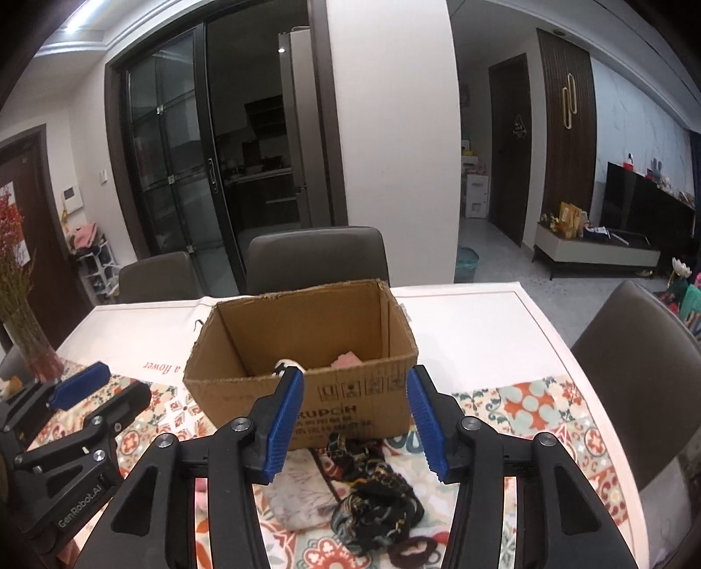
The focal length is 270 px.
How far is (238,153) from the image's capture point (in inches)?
119.76

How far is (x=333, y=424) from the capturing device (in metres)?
0.271

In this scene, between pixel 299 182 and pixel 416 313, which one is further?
pixel 299 182

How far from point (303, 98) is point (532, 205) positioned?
221.8cm

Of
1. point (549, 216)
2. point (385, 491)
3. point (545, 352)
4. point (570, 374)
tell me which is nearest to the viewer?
point (385, 491)

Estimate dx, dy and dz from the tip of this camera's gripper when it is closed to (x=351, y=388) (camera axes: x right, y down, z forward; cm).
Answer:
(-0.4, 4.2, 10.9)

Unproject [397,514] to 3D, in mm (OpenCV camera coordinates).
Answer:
(40, 199, 191)

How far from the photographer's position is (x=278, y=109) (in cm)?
268.1

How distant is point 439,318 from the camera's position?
506mm

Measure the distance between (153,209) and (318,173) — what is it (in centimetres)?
121.1

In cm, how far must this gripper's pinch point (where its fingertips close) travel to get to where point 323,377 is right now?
10.5

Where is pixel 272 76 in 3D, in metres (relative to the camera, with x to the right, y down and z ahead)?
(-1.011, -2.768, 2.345)

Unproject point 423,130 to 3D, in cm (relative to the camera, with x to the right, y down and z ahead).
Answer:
(32.6, -81.6, 106.9)

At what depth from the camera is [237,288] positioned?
178.5cm

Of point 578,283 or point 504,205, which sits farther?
point 504,205

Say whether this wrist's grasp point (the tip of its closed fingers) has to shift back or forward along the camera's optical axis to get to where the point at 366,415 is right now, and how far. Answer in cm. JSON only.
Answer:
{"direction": "forward", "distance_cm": 13.8}

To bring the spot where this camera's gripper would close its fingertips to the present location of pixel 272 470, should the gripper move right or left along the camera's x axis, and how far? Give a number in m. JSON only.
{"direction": "left", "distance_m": 0.026}

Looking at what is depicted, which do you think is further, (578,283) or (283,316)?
(578,283)

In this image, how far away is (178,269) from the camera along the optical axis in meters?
0.674

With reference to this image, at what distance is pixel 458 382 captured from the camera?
376mm

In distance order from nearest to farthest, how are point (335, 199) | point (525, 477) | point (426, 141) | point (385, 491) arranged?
1. point (525, 477)
2. point (385, 491)
3. point (426, 141)
4. point (335, 199)

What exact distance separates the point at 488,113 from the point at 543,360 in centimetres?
347.9

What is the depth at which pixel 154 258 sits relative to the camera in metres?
0.677

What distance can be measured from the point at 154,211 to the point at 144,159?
1.300 ft

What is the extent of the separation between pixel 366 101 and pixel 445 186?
1.892 feet

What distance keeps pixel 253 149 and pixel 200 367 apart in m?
3.702

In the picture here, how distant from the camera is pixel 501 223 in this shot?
2848mm
